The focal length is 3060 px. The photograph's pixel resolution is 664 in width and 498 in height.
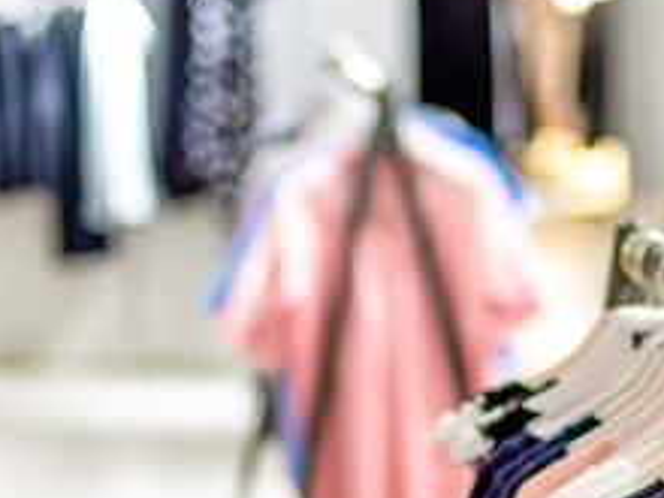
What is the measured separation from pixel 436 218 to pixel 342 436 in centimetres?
46

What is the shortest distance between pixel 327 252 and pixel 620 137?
619 inches

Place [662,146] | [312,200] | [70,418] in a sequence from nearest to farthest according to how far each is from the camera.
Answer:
1. [312,200]
2. [70,418]
3. [662,146]

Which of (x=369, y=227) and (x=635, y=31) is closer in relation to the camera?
(x=369, y=227)

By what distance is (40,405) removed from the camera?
34.7 ft

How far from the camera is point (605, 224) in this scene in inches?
759

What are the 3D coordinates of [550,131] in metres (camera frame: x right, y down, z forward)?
(1.62, -0.87, 22.64)

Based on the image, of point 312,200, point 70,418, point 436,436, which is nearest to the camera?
point 436,436

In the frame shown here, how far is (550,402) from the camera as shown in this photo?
345cm

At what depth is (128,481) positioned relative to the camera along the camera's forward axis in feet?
28.9

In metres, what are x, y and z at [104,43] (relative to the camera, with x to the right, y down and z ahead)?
(-0.83, -0.75, 11.26)

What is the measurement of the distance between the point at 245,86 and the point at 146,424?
1652 mm

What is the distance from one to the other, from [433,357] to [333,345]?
0.20 metres

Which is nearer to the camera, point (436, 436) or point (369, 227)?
point (436, 436)

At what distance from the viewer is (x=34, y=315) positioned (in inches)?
466

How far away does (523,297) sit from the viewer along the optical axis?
593 cm

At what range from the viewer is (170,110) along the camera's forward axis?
11.3m

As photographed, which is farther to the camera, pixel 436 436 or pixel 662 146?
pixel 662 146

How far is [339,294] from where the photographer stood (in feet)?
19.4

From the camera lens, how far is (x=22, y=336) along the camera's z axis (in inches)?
466

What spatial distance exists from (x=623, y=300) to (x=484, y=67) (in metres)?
8.48

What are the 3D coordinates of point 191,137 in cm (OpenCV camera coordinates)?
(-51, -41, 1122)

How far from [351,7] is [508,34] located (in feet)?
14.8
